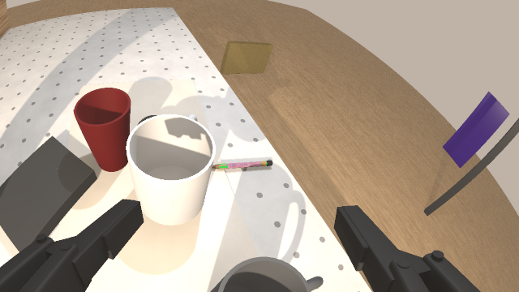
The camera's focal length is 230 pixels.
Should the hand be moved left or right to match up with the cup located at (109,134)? left
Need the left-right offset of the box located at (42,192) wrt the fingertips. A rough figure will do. 247 millimeters to the left
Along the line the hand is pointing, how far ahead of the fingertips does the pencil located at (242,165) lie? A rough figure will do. 229 millimeters
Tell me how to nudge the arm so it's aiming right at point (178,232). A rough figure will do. 82 millimeters to the left, then 97 millimeters down
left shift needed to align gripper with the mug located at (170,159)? yep
